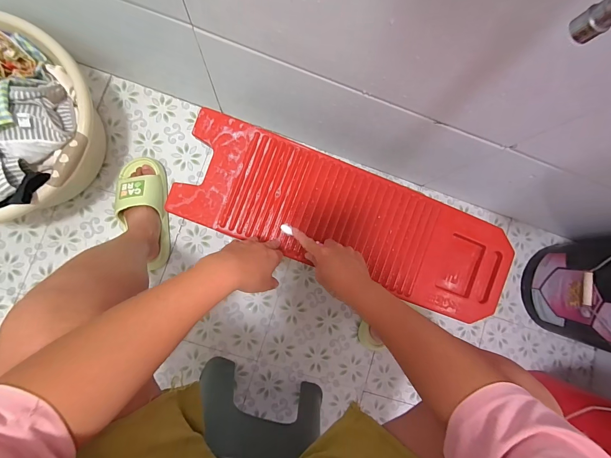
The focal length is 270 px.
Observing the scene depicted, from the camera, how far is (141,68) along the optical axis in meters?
0.689

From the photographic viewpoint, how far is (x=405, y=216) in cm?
50.5

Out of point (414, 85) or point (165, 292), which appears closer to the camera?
point (165, 292)

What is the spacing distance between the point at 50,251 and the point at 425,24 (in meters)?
0.917

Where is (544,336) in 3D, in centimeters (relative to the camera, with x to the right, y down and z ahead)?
(73.5, 32.9, 84.3)

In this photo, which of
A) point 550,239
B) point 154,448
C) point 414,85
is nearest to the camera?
point 154,448

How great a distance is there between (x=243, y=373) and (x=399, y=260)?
51.8 cm

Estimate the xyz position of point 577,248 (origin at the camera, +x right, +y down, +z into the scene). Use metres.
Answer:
(0.761, 0.054, 0.767)

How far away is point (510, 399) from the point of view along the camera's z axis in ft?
0.797

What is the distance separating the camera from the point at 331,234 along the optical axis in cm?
49.2

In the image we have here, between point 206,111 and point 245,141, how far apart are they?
0.086m

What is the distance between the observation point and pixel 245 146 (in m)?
0.483

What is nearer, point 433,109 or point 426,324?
point 426,324

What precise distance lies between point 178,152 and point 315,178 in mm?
450

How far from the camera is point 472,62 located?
36.8 cm

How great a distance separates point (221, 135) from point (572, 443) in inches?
21.90

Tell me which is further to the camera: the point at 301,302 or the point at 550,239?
the point at 550,239

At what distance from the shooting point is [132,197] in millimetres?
641

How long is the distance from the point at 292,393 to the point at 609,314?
0.765 meters

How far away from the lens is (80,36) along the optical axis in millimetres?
659

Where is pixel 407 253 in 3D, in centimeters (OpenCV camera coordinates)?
(18.9, 4.6, 50.8)

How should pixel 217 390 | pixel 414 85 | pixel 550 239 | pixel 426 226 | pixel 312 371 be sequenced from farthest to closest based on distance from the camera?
1. pixel 550 239
2. pixel 312 371
3. pixel 217 390
4. pixel 426 226
5. pixel 414 85

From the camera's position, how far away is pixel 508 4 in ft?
0.967
